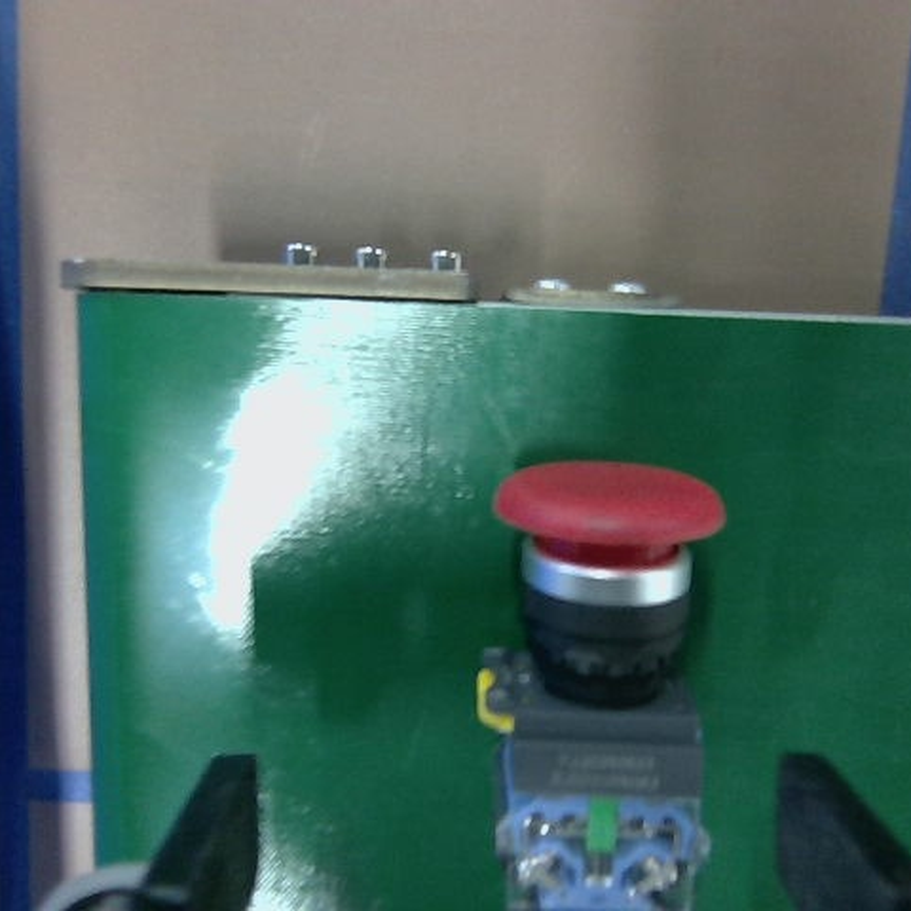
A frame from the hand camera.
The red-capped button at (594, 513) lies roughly 5 centimeters from the fingertips.
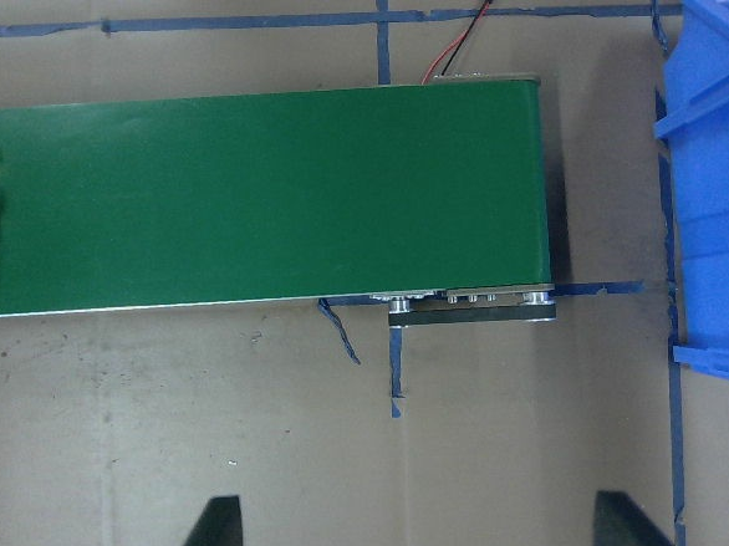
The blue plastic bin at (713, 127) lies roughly 40 centimeters from the fingertips.
